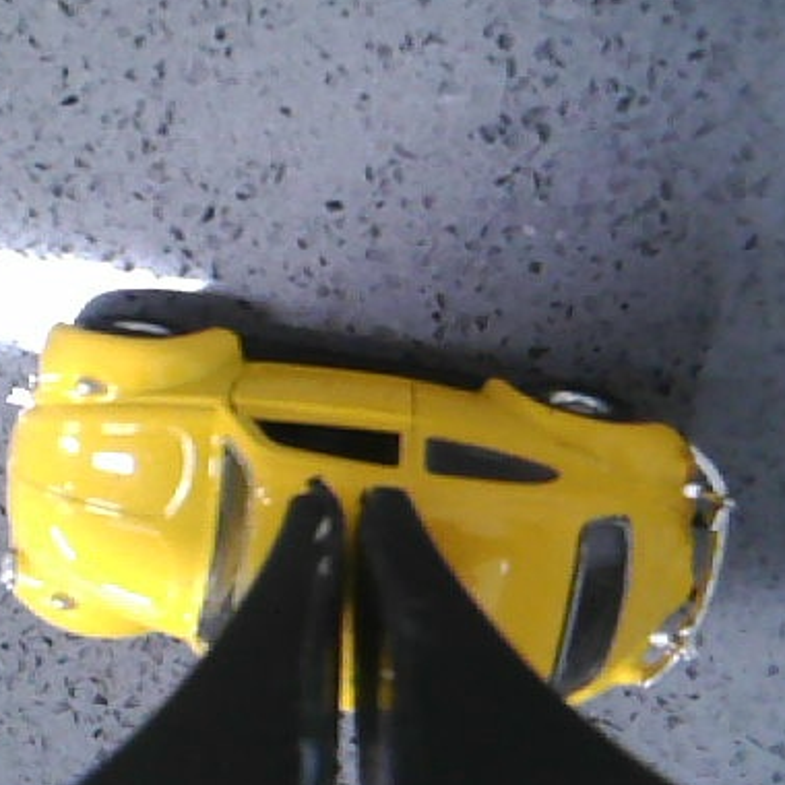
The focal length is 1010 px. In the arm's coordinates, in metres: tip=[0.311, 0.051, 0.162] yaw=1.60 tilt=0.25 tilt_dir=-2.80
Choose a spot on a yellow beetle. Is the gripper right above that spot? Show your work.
Yellow beetle: at (164, 449)
Where the gripper would land: (366, 443)
Offset right in the image ≈ -0.027 m
Offset up in the image ≈ 0.007 m
Image right, in the arm's axes = (cos(yaw), sin(yaw)) = (cos(1.60), sin(1.60)) = (-0.029, 1.000)
Image up, in the arm's axes = (-sin(yaw), cos(yaw)) = (-1.000, -0.029)
Move = offset right × image right + offset up × image up = -0.027 × (-0.029, 1.000) + 0.007 × (-1.000, -0.029) = (-0.006, -0.027) m
New position = tip + move = (0.311, 0.051) + (-0.006, -0.027) = (0.305, 0.024) m
Length of the move = √((-0.006)² + (-0.027)²) = 0.028 m
Lined up (within 0.02 m)? 0.028 ≥ 0.02, so no
